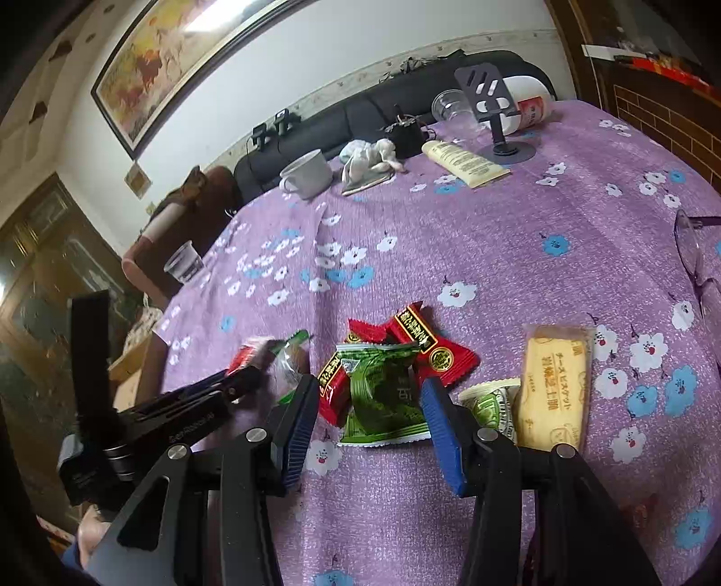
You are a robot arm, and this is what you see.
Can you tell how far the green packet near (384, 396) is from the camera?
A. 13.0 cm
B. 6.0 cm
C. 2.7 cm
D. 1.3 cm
A
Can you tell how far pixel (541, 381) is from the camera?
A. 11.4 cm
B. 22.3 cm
A
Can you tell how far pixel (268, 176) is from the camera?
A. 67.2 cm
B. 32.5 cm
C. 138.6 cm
C
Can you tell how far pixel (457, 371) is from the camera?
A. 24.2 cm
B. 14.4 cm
B
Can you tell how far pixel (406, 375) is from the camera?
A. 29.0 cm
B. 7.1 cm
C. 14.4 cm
C
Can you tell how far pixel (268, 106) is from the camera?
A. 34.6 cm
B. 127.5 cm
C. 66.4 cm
B
